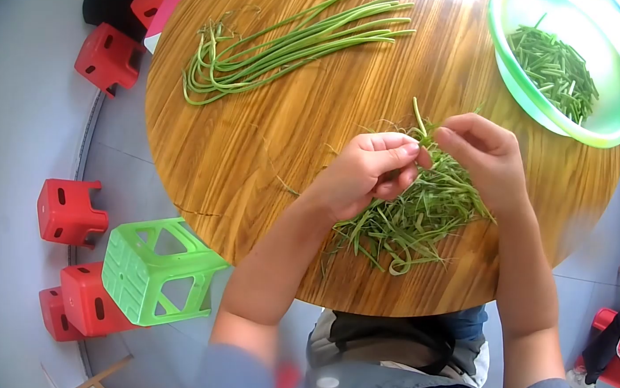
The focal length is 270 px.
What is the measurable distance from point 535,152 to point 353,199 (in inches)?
11.57

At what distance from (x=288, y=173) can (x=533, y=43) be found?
0.458 m

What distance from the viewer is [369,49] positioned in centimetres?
36.8

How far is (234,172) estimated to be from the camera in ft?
1.285

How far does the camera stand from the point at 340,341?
436mm

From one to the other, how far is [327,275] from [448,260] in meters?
0.159

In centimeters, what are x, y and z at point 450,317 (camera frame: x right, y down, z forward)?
(23.5, 21.9, 39.0)

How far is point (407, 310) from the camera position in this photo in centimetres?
31.1

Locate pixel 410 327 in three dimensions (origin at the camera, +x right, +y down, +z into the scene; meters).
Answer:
(0.164, 0.233, 0.405)

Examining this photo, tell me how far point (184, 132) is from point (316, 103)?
9.12 inches

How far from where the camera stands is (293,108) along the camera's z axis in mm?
383

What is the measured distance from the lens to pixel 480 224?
300 mm

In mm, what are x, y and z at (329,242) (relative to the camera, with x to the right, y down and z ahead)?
(24, 62, 344)

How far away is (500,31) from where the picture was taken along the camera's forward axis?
0.234 metres

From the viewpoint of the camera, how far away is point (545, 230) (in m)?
0.270

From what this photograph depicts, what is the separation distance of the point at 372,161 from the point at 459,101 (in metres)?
0.205

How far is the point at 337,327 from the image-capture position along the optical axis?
461 mm
